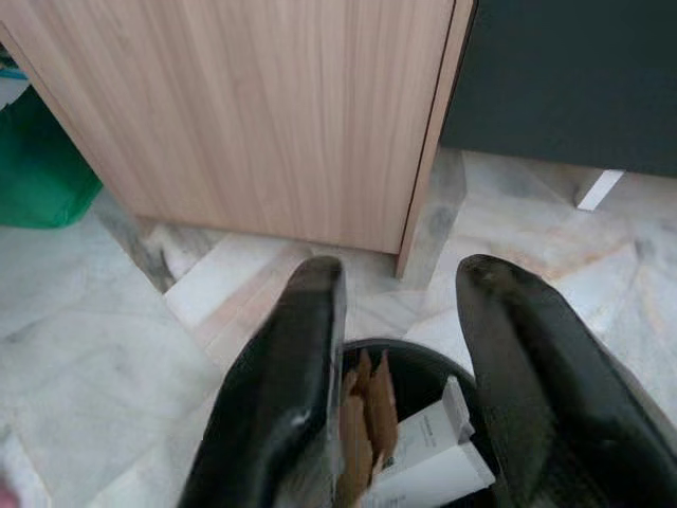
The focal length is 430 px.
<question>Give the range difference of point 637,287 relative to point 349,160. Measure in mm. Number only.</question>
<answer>256</answer>
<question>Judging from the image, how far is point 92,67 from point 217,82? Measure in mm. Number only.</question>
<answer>172</answer>
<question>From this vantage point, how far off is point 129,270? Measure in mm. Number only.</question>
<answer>900</answer>
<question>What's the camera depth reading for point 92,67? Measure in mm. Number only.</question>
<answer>563</answer>
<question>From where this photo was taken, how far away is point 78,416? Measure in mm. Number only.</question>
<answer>748</answer>
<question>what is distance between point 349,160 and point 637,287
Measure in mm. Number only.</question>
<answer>680</answer>
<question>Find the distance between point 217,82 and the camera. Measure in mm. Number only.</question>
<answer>546</answer>
